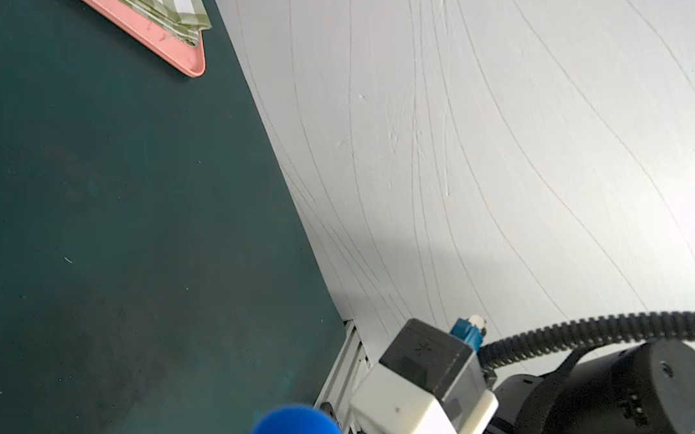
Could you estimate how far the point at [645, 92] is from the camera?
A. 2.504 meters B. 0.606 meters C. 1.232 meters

B.

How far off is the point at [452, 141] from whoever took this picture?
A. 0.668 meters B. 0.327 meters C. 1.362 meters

A.

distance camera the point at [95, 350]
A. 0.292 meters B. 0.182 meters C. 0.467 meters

A.

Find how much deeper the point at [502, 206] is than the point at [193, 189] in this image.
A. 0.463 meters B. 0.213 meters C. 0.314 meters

B.

